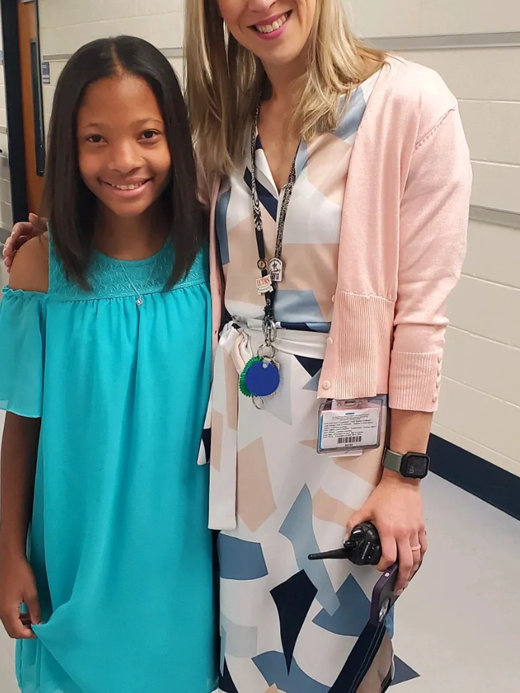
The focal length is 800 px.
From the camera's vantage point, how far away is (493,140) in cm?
267

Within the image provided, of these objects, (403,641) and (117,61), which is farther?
(403,641)

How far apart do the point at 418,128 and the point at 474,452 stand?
2.09m

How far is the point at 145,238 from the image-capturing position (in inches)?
47.8

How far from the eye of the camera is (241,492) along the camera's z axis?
4.00ft

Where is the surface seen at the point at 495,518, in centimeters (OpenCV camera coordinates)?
(80, 58, 280)

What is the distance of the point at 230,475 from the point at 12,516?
1.19 ft

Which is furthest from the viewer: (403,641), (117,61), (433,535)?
(433,535)

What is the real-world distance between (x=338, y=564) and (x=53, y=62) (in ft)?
18.1

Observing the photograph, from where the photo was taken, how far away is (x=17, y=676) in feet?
4.53

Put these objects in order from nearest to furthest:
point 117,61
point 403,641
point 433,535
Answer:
1. point 117,61
2. point 403,641
3. point 433,535

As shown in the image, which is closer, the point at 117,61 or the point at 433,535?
the point at 117,61

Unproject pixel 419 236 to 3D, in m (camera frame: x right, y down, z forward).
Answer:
(0.22, -0.15, 1.09)

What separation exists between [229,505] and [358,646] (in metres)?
0.28

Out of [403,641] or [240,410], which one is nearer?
[240,410]

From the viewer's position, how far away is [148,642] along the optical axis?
1246 millimetres

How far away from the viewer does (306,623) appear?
1219 mm

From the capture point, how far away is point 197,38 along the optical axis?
1211mm

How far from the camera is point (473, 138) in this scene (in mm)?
2742

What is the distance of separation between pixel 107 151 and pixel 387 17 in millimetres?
2229

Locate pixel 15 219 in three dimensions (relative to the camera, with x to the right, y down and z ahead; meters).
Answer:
(-2.18, -1.13, 7.06)

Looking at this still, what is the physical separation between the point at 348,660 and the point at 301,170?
2.39 ft

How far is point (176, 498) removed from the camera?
1.21m
